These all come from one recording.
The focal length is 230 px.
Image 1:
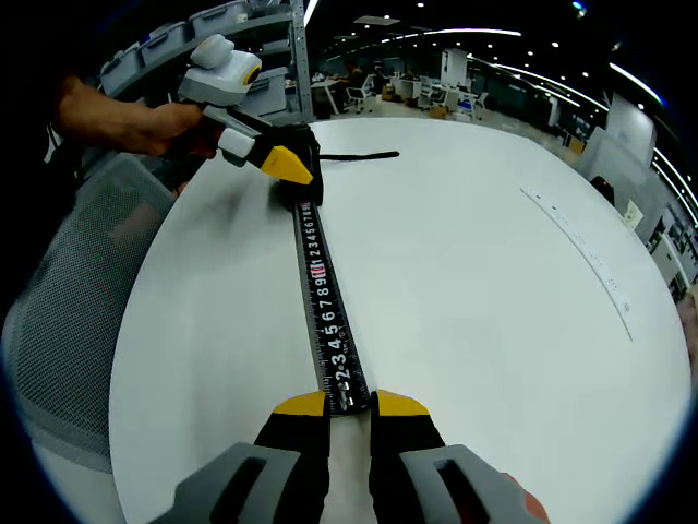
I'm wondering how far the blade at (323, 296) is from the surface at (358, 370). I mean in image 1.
Approx. 57 millimetres.

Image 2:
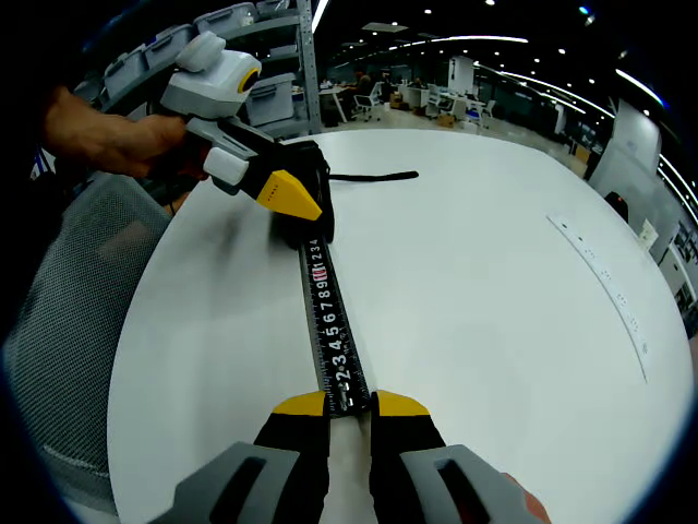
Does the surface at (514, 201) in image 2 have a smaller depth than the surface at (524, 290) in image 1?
No.

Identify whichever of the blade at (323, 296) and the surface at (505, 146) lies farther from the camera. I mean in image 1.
The surface at (505, 146).

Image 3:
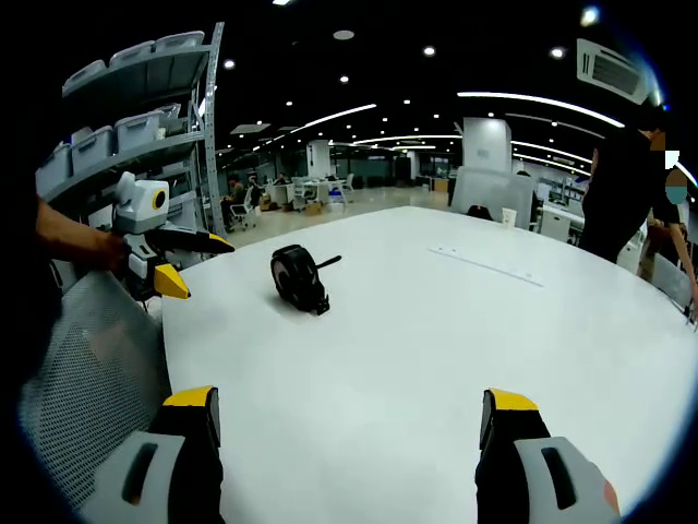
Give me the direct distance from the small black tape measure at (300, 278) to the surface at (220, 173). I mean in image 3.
Approx. 6359 millimetres.

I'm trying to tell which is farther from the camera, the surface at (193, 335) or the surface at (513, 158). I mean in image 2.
The surface at (513, 158).

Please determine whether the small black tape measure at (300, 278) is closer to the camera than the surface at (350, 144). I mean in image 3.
Yes.

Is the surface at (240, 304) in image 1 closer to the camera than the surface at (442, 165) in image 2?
Yes.

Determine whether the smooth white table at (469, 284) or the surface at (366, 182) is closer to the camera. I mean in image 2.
The smooth white table at (469, 284).

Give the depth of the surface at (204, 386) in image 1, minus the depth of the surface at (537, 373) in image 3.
-60 millimetres.

